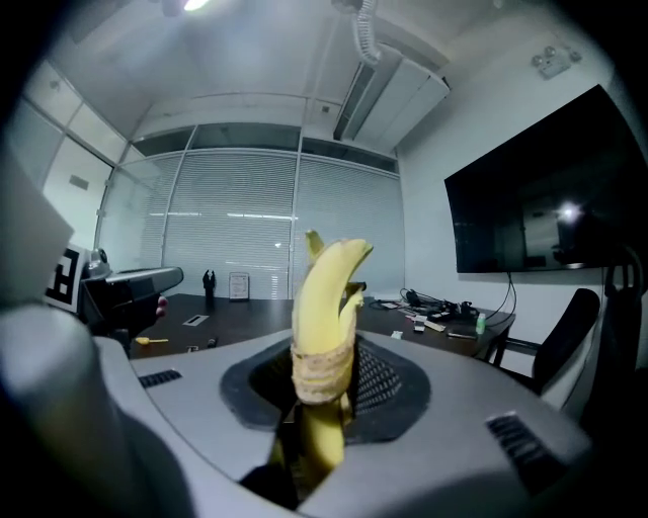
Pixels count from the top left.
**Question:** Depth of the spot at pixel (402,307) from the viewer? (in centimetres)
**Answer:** 108.3 centimetres.

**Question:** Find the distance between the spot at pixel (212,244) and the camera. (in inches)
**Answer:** 47.7 inches.

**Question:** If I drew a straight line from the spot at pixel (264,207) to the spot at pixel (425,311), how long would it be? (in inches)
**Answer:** 61.9 inches.

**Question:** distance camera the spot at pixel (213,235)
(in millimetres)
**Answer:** 1217 millimetres.

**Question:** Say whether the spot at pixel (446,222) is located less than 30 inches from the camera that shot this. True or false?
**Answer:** False.

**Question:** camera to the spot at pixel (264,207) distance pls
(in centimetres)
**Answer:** 135.4 centimetres.

